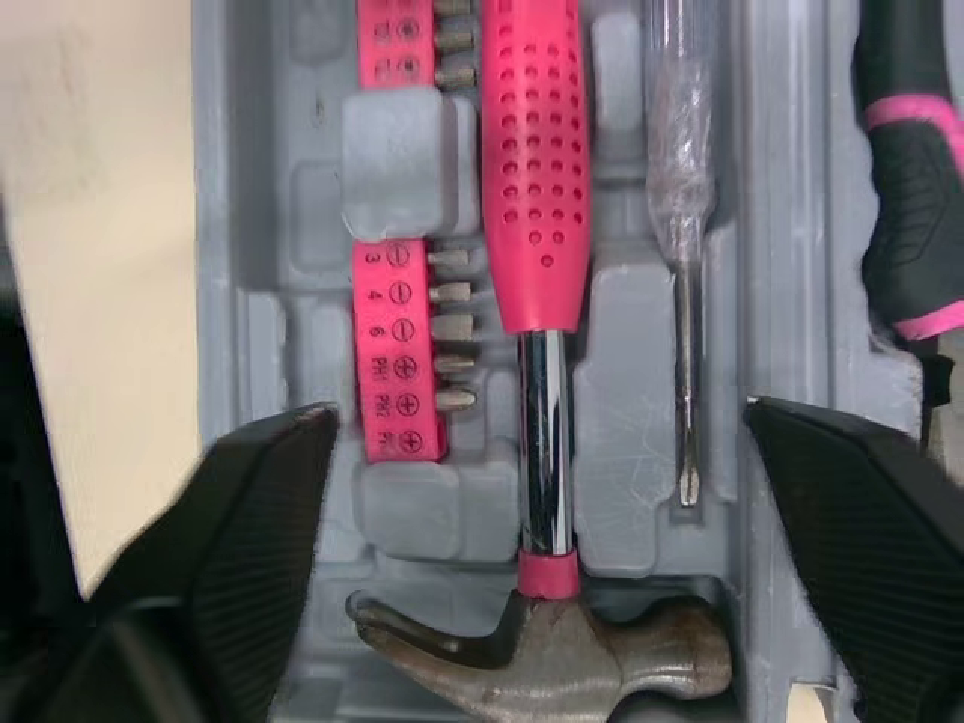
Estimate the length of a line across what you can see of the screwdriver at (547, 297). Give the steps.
True size ≈ 1.7 cm
Opposite edges: (497, 299), (581, 297)
Size in pixels = sqrt((581 - 497)^2 + (299 - 297)^2) = 84 px
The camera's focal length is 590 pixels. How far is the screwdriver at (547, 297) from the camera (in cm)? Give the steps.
Distance = focal length * true size / size in pixels = 590 * 1.7 / 84 = 11.9 cm
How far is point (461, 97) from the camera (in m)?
0.125
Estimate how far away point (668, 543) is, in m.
0.119
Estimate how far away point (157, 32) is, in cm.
15.8
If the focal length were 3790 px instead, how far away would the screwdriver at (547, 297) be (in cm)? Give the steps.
Distance = focal length * true size / size in pixels = 3790 * 1.7 / 84 = 76.7 cm
